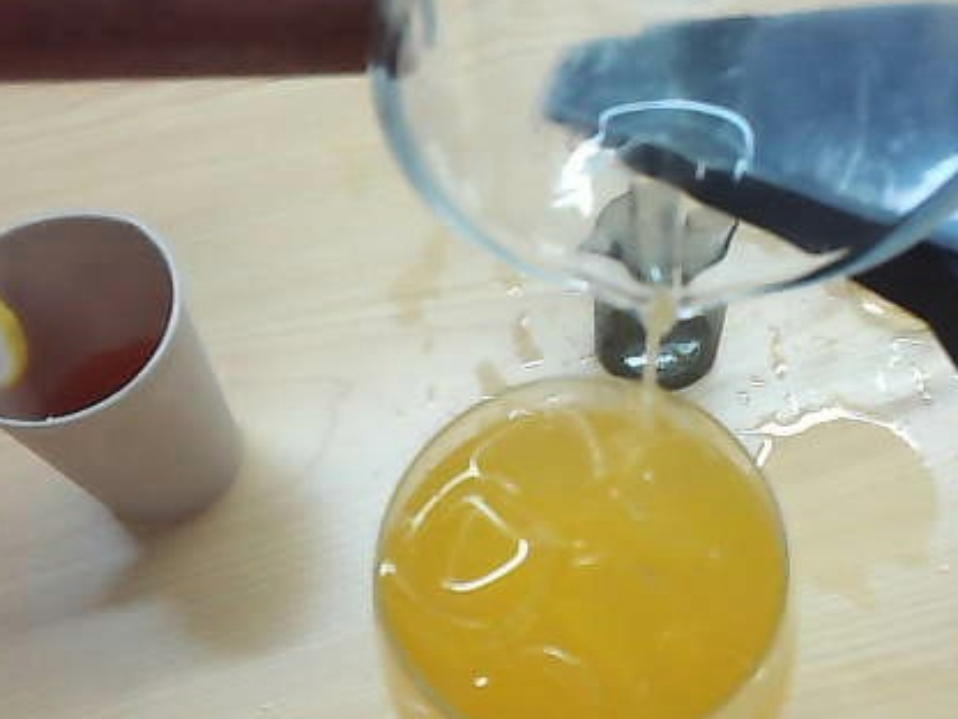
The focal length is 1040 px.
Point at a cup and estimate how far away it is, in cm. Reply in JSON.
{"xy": [116, 402], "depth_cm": 29.5}
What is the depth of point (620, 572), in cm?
16.7
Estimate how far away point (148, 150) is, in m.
0.459
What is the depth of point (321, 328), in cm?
41.8
